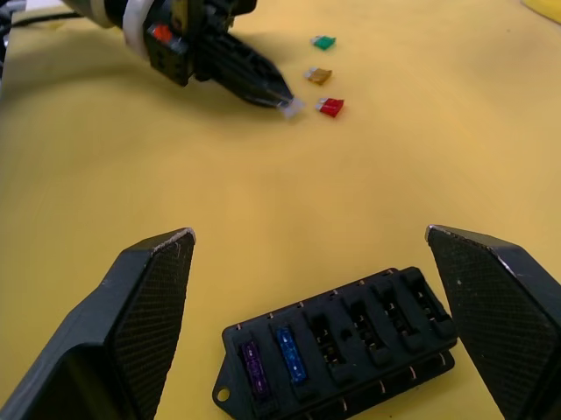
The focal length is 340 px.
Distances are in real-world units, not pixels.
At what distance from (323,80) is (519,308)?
0.263 meters

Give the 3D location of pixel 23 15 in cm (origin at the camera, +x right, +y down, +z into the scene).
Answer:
(-25.9, -19.3, 34.7)

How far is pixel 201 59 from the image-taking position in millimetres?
261

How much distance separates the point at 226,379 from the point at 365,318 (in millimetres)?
66

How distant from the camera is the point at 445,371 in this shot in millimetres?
150

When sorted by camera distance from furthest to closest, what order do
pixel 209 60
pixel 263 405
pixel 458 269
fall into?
pixel 209 60, pixel 263 405, pixel 458 269

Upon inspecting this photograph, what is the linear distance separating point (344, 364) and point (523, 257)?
0.091 meters

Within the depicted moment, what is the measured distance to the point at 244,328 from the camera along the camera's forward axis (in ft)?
0.498

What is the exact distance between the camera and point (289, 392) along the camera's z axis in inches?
5.38

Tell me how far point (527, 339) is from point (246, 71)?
0.238m

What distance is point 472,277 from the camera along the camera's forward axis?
8.2 cm

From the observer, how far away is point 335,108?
26.7cm

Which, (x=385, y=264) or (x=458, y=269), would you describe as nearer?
(x=458, y=269)

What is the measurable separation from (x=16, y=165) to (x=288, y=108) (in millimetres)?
193

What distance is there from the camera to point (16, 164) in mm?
230

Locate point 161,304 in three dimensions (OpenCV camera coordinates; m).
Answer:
(-0.027, 0.022, 0.077)

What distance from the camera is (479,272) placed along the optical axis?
0.078 meters

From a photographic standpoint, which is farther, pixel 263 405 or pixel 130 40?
pixel 130 40

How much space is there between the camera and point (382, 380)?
0.469 feet

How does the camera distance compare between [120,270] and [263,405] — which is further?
[263,405]

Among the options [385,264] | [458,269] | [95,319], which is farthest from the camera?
[385,264]

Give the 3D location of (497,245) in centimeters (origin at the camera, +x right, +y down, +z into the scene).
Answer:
(4.8, 0.8, 7.6)

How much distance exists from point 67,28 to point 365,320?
37.7 centimetres
